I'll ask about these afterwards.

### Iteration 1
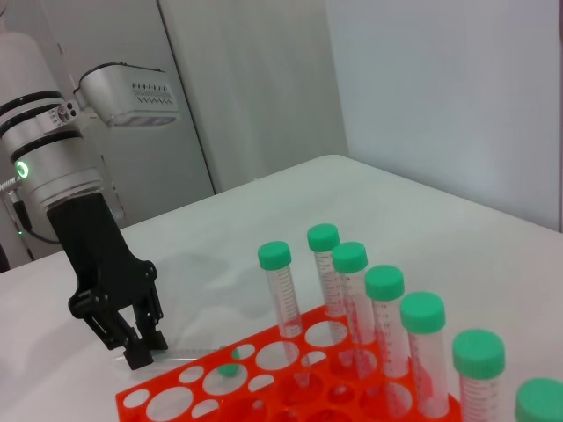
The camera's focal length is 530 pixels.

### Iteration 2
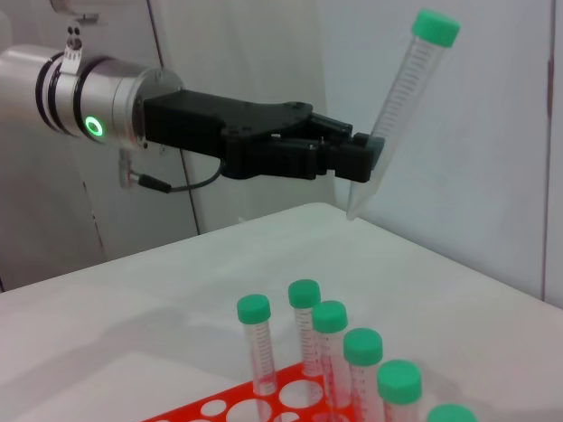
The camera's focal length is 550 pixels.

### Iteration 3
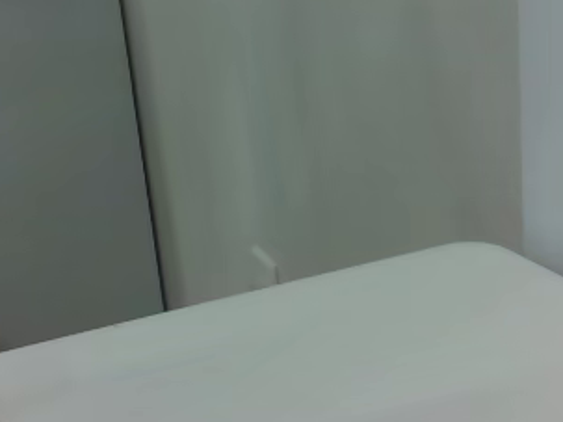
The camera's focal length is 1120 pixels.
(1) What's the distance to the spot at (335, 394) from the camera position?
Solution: approx. 57.1 cm
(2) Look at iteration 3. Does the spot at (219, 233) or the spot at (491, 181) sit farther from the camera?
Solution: the spot at (219, 233)
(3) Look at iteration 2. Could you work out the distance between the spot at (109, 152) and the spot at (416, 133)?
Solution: approx. 182.0 cm
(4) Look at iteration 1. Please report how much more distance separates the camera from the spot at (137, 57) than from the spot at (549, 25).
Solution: approx. 161.5 cm
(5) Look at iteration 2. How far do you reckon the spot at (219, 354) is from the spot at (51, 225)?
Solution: approx. 203.1 cm
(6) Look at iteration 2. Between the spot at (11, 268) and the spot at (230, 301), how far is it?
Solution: approx. 204.7 cm
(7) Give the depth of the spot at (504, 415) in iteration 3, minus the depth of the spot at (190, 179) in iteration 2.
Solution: -179.7 cm
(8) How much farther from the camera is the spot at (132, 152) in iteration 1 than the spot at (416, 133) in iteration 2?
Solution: 160.9 cm
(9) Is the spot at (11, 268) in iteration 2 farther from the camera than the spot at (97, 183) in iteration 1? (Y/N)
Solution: Y
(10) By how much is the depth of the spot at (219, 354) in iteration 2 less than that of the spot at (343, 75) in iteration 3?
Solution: 79.2 cm
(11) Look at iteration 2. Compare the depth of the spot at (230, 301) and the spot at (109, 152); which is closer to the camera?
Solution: the spot at (230, 301)
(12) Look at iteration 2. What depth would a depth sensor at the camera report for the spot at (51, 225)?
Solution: approx. 234.3 cm
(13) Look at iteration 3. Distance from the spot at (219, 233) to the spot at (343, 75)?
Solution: approx. 62.2 cm
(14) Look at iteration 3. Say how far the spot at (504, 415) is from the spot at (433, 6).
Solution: approx. 63.2 cm
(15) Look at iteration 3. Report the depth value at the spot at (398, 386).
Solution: approx. 57.8 cm
